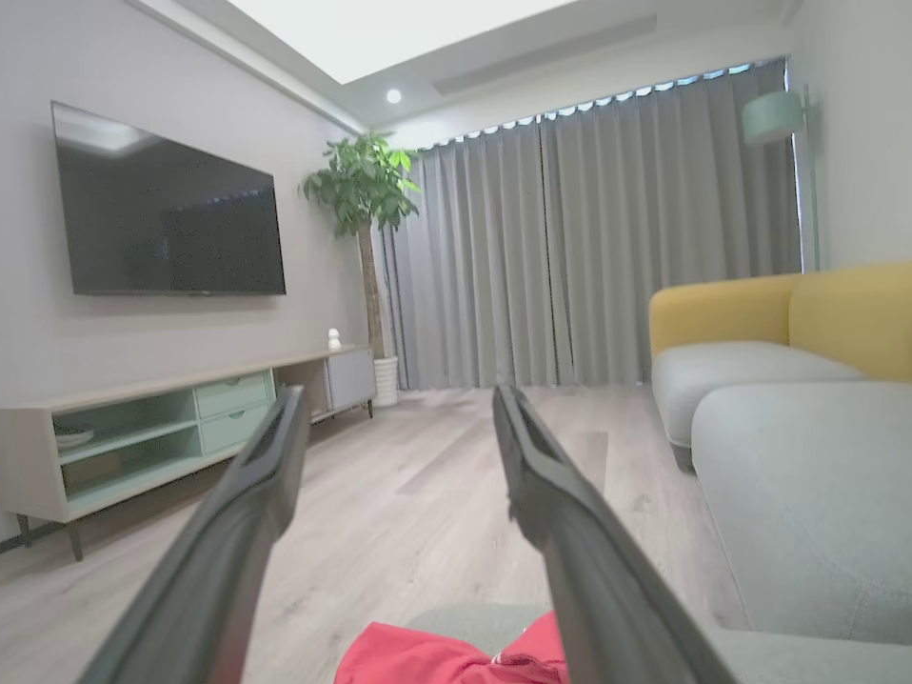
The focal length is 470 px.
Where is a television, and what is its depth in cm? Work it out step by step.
Pixel: (169, 224)
Edge pixels: (168, 295), (169, 139)
Span in the image = sqrt((169 - 168)^2 + (295 - 139)^2) = 156 px
Physical span ≈ 72.6 cm
Depth = focal length * physical span / span in the image = 470 * 72.6 / 156 = 218.7 cm
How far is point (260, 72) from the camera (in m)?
2.747
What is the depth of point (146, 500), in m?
1.960
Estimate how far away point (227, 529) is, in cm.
6.9
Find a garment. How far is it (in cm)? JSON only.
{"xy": [446, 659], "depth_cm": 33.5}
